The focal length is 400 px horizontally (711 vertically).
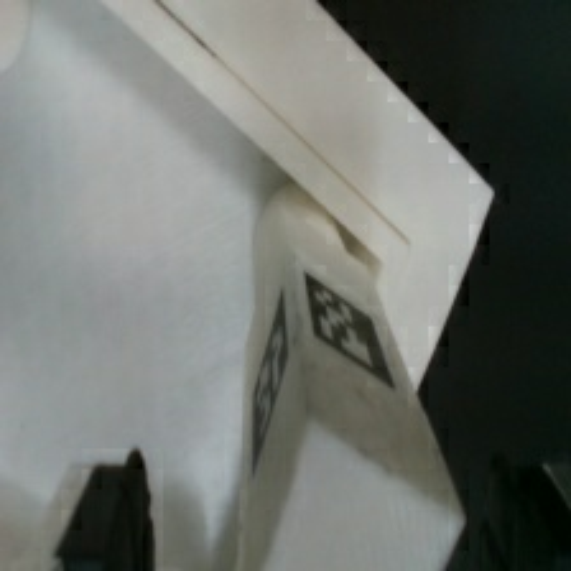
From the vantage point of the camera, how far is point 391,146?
0.125 meters

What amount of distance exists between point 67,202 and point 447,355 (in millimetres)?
155

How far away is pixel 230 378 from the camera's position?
0.166 m

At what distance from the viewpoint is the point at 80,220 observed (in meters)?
0.146

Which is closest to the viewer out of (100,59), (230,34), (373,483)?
(373,483)

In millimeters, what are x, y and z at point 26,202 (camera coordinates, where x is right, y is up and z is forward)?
(-93, 16, 142)

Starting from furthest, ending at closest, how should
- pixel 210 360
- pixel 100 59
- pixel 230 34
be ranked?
pixel 210 360
pixel 100 59
pixel 230 34

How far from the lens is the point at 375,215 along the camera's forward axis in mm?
130

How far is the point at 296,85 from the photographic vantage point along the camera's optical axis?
11.8 cm

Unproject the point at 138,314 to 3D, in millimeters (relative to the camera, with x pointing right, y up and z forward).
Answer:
(-58, -7, 156)

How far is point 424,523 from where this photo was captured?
70 mm

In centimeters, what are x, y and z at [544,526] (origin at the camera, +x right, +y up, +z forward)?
(4.5, -2.5, 7.2)

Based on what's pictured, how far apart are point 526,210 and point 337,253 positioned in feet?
0.300

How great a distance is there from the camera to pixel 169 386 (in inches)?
6.47

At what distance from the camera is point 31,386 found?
0.519 feet

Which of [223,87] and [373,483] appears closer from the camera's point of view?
[373,483]

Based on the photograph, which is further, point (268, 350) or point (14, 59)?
point (14, 59)

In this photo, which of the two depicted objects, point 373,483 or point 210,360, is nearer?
point 373,483

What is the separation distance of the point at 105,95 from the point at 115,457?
0.084 metres

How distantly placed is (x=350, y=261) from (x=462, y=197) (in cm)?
4.0

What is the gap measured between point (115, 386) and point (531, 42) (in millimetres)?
176

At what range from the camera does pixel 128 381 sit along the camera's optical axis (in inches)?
6.38
